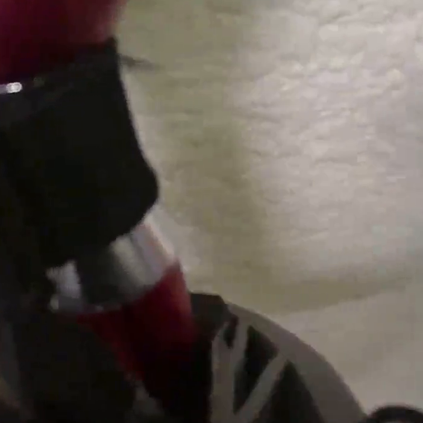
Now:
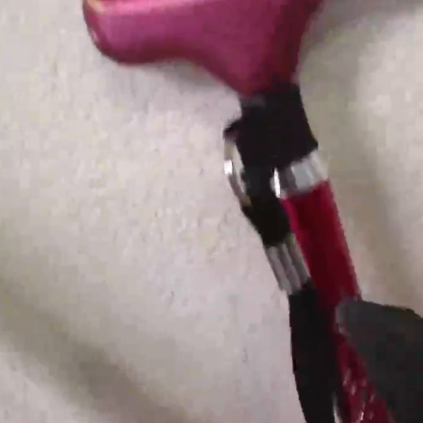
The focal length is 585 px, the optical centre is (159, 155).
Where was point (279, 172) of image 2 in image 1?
moved
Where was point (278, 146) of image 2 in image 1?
moved
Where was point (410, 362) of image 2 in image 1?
on the gripper
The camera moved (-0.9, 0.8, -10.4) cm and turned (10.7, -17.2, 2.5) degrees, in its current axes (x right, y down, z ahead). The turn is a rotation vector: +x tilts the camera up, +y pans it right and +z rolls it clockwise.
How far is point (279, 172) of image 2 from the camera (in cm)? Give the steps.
Match in image 1: it moved, so can't triangulate
Depth ≈ 15.3 cm
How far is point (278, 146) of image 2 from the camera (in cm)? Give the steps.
Match in image 1: it moved, so can't triangulate
Depth ≈ 15.1 cm
